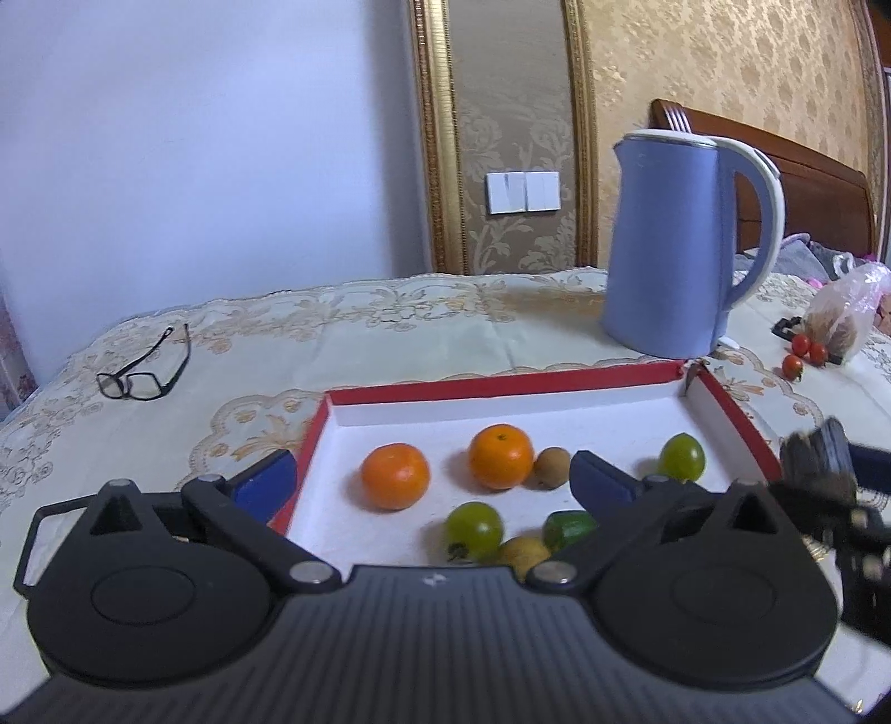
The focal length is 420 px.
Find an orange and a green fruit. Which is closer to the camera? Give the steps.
Orange: pixel (394, 471), depth ≈ 24.2 cm
Green fruit: pixel (474, 526), depth ≈ 20.1 cm
Compare the depths: 20.1 < 24.2
Closer: green fruit
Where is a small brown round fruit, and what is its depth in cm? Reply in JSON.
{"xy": [552, 463], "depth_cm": 24.8}
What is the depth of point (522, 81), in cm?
73.5
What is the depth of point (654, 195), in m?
0.338
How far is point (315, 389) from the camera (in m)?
0.388
